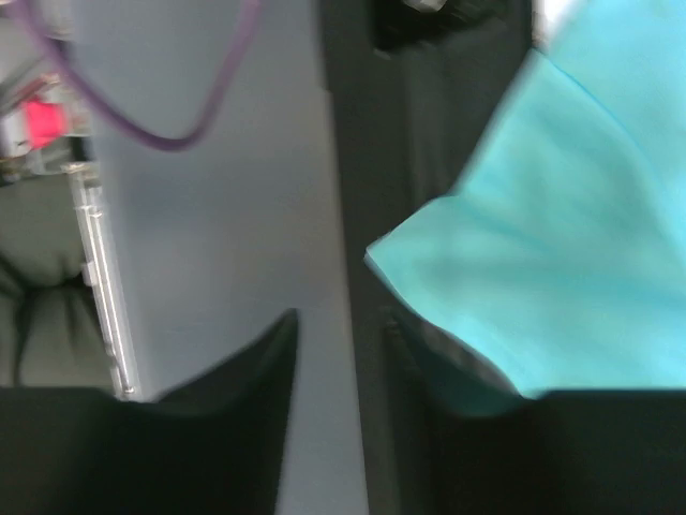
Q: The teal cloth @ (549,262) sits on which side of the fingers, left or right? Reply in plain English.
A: Hmm, right.
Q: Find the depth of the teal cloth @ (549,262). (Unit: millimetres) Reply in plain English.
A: The depth is 200 mm.
